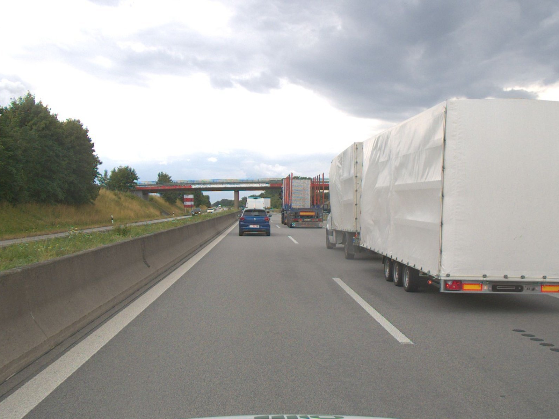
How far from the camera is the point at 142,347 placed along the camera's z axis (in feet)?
20.4

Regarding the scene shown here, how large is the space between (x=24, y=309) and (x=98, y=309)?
6.81 ft

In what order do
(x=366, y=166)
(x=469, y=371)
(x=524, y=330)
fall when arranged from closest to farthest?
(x=469, y=371), (x=524, y=330), (x=366, y=166)

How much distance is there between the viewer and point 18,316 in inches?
220

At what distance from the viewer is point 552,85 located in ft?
23.7

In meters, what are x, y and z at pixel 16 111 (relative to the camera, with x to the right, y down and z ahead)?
(-27.11, -9.67, 57.67)

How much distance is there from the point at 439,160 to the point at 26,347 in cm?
620

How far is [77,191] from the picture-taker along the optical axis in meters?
64.6

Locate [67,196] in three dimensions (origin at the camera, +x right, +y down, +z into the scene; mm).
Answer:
(-24547, -1447, 64905)

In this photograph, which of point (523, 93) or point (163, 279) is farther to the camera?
point (163, 279)

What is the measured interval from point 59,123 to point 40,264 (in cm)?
5720

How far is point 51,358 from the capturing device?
5633 millimetres

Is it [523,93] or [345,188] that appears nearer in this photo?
[523,93]

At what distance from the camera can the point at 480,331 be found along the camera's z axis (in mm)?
7167

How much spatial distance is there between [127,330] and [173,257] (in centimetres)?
780

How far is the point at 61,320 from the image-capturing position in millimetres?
6452

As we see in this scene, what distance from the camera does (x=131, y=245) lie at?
10.8 metres

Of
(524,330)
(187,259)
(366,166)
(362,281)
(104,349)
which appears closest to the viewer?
(104,349)

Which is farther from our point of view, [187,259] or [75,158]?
[75,158]

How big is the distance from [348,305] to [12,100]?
57426mm

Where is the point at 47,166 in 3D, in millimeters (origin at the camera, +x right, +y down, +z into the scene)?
(-23404, -4165, 56453)

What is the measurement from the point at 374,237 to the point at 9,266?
7.92 metres

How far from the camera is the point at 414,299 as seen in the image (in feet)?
31.5
